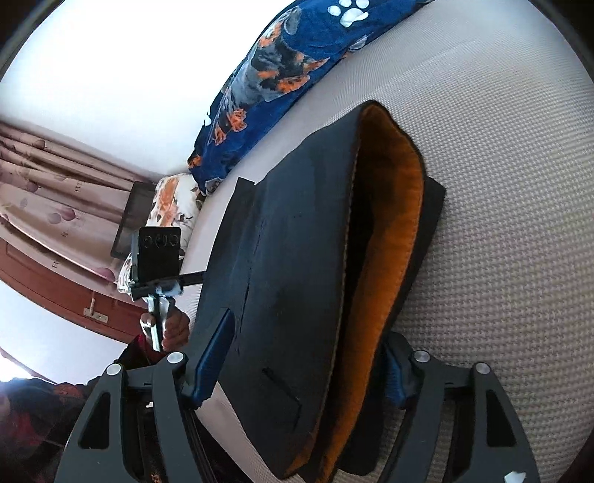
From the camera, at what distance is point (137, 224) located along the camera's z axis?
105.5 cm

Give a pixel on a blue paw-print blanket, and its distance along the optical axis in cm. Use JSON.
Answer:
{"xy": [297, 67], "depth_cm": 33.1}

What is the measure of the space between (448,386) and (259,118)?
0.55 metres

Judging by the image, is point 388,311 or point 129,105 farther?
point 129,105

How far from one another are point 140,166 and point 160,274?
1.05 m

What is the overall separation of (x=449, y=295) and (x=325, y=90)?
35.5cm

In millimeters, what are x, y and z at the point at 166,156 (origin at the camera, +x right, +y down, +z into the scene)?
(-625, -462, 906)

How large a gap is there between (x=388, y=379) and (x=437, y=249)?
7.2 centimetres

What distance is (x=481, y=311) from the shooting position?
78mm

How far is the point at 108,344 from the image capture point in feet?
3.28

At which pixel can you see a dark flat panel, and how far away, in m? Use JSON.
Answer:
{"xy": [134, 219], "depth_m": 1.045}

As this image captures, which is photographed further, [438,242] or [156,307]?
[156,307]

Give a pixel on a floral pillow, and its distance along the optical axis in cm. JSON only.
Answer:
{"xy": [173, 204], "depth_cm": 89.9}

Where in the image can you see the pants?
[290,242]

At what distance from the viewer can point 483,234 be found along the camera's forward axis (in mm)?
87

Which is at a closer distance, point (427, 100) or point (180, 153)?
point (427, 100)

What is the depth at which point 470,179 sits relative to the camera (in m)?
0.10

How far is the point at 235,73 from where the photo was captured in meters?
0.43

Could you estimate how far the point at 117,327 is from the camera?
101.8 cm

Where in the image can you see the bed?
(501,223)

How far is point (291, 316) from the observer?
0.11 m

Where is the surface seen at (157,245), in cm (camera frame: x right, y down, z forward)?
(-21.6, -1.2, 31.2)
